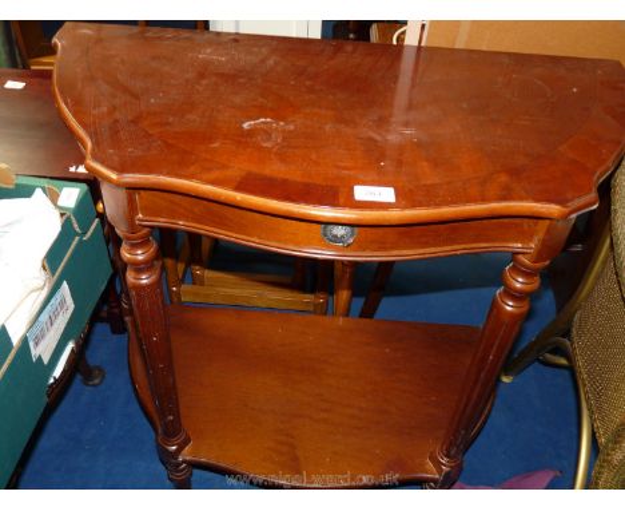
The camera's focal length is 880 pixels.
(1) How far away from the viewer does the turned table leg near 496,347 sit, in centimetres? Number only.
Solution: 130.5
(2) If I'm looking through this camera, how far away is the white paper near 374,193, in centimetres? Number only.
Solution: 114.0
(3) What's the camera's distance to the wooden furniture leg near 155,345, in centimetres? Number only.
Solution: 135.2
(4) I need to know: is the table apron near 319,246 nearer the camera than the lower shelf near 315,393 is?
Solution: Yes.
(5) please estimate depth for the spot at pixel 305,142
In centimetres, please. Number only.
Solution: 122.2
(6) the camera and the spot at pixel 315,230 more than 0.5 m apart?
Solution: Yes.
